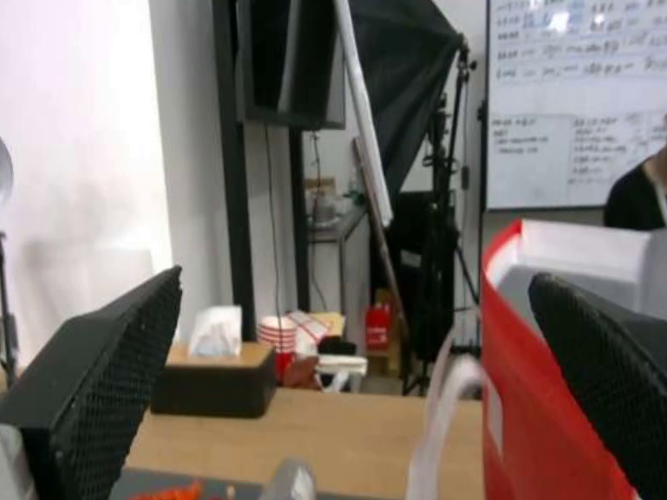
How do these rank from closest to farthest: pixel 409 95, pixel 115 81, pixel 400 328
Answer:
pixel 115 81 < pixel 409 95 < pixel 400 328

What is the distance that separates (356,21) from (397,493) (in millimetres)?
973

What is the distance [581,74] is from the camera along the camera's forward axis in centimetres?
229.9

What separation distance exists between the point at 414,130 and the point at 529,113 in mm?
1385

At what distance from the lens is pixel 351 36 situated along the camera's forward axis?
3.921ft

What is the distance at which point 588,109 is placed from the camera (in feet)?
7.598

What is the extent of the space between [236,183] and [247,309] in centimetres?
22.9

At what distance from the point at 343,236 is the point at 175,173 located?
3.622 ft

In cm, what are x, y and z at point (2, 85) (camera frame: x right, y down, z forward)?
(-70.7, -26.4, 86.8)

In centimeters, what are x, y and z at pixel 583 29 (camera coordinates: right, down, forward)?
(132.0, -87.8, 227.2)

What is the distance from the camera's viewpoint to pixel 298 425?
729mm

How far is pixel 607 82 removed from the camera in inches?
89.76

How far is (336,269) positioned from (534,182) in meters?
1.286

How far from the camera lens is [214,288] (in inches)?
39.97

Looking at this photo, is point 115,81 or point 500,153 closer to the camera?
point 115,81

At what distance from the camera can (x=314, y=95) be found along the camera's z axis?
1200mm

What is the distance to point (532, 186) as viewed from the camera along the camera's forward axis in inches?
95.42

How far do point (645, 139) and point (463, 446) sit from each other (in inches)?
90.06

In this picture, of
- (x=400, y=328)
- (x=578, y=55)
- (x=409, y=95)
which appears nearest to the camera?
(x=409, y=95)

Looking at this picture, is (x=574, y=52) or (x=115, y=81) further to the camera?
(x=574, y=52)

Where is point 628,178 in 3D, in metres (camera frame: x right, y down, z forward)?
(1.155, -0.211, 1.680)

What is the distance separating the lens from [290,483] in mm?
490
